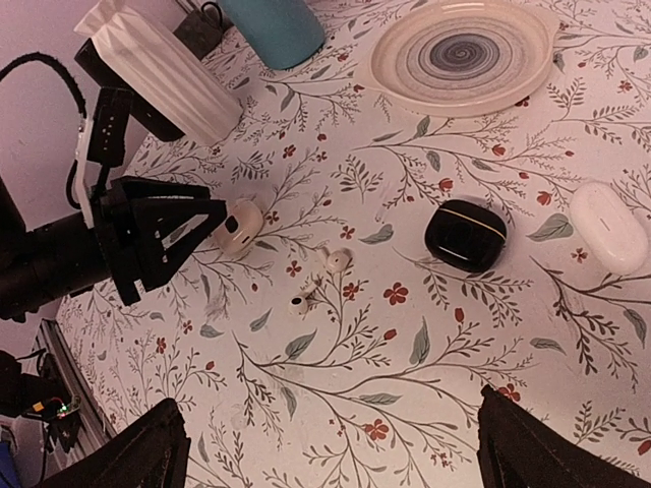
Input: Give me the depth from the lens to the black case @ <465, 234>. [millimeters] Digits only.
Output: 212
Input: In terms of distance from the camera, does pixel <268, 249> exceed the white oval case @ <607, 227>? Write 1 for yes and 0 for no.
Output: 1
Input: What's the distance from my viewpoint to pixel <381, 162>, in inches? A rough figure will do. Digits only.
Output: 12
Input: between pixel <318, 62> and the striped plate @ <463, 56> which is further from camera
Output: pixel <318, 62>
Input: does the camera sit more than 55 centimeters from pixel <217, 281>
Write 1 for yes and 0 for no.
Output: 0
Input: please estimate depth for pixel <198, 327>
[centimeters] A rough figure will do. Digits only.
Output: 31
